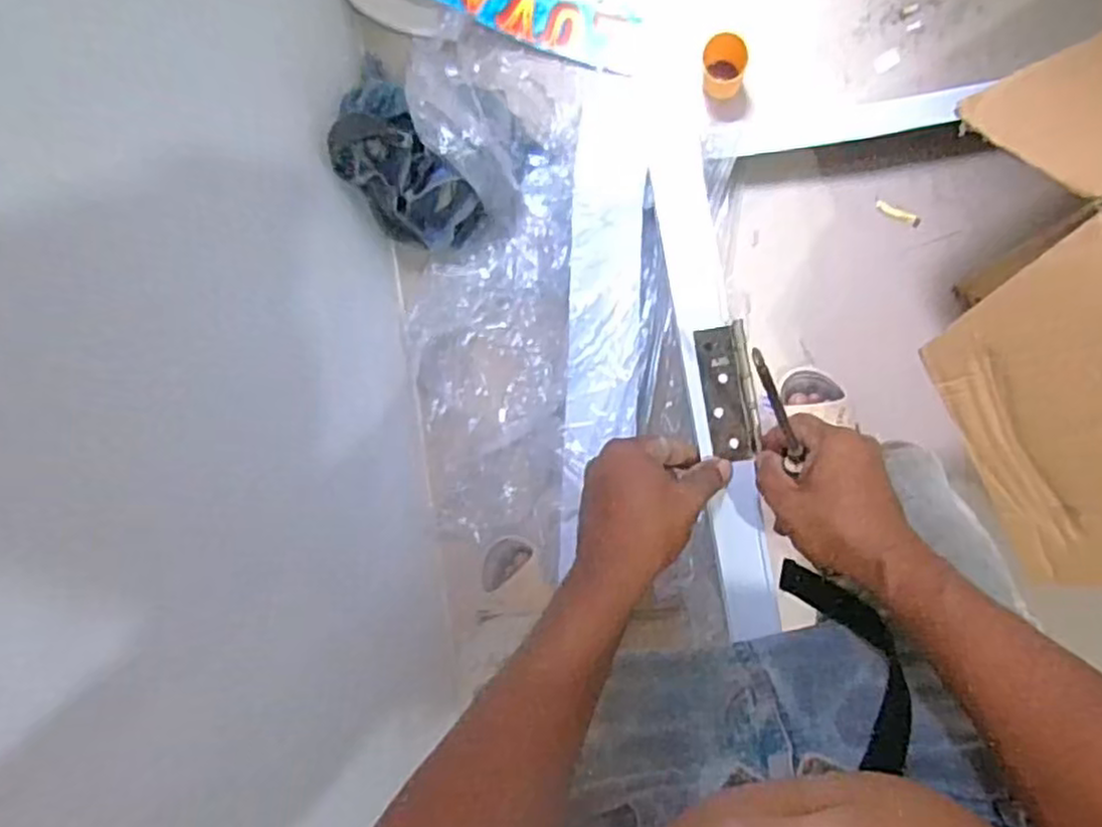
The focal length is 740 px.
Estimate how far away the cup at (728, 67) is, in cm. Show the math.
Endpoints: (725, 31), (725, 102)
Physical span ≈ 9.7 cm
Span in pixels = 102 − 31 = 71 px
Distance from the camera = focal length × physical span / span in pixels = 740 × 9.7 / 71 = 101.1 cm
